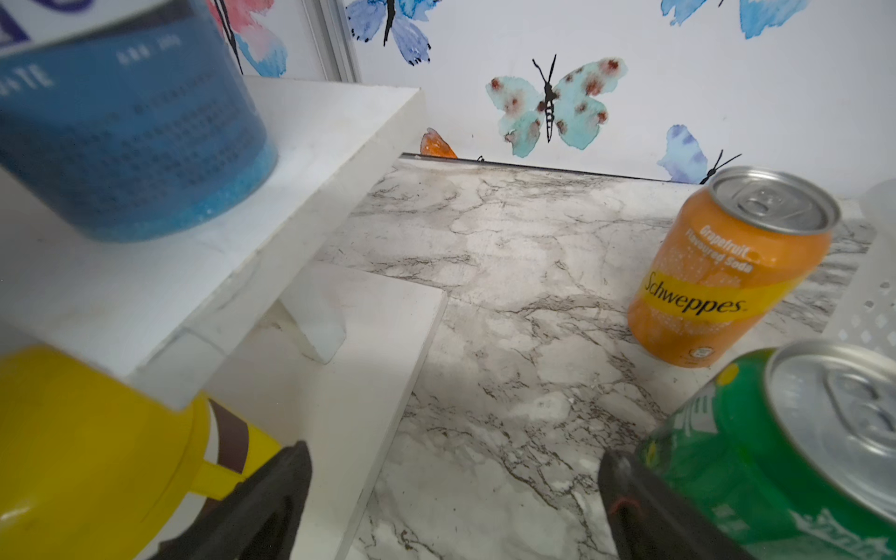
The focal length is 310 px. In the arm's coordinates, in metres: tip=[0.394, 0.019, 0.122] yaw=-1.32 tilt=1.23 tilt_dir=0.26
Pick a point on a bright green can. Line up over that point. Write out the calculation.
Bright green can: at (776, 450)
Going straight down, the gripper lands at: (462, 527)
Error right in the picture ≈ 0.098 m
Error up in the picture ≈ 0.002 m
Picture right, in the arm's axes = (cos(yaw), sin(yaw)) = (cos(-1.32), sin(-1.32)) = (0.248, -0.969)
Picture up, in the arm's axes = (-sin(yaw), cos(yaw)) = (0.969, 0.248)
Move = error right · picture right + error up · picture up = 0.098 · (0.248, -0.969) + 0.002 · (0.969, 0.248) = (0.026, -0.094) m
Goal = tip + move = (0.394, 0.019) + (0.026, -0.094) = (0.420, -0.075) m
Distance to move = √(0.026² + (-0.094)²) = 0.098 m
Lined up before the move (within 0.02 m)? 0.098 ≥ 0.02, so no
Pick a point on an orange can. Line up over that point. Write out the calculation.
Orange can: at (748, 240)
Going straight down, the gripper lands at: (462, 527)
Error right in the picture ≈ 0.142 m
Error up in the picture ≈ 0.087 m
Picture right, in the arm's axes = (cos(yaw), sin(yaw)) = (cos(-1.32), sin(-1.32)) = (0.248, -0.969)
Picture up, in the arm's axes = (-sin(yaw), cos(yaw)) = (0.969, 0.248)
Move = error right · picture right + error up · picture up = 0.142 · (0.248, -0.969) + 0.087 · (0.969, 0.248) = (0.120, -0.116) m
Goal = tip + move = (0.394, 0.019) + (0.120, -0.116) = (0.514, -0.097) m
Distance to move = √(0.120² + (-0.116)²) = 0.167 m
Lined up before the move (within 0.02 m)? 0.167 ≥ 0.02, so no
